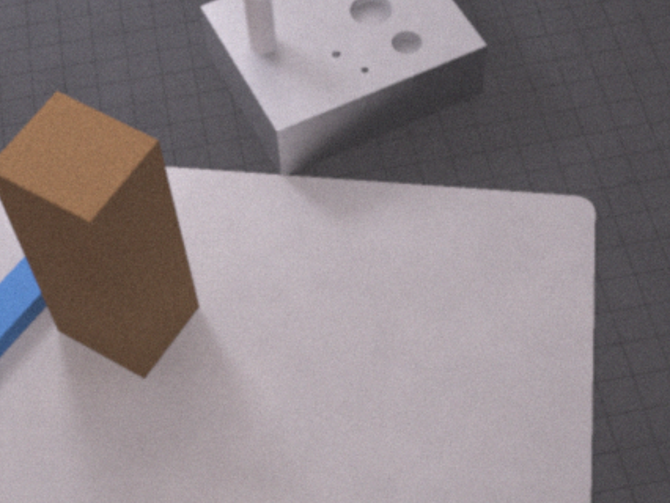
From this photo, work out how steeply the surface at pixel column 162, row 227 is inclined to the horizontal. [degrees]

About 90°.

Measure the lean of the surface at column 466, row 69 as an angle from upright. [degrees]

About 0°.

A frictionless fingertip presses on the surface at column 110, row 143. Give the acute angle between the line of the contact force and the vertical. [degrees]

About 0°.

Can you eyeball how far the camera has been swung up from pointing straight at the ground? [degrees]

About 33°.

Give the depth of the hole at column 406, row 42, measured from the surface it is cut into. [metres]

About 0.01m.

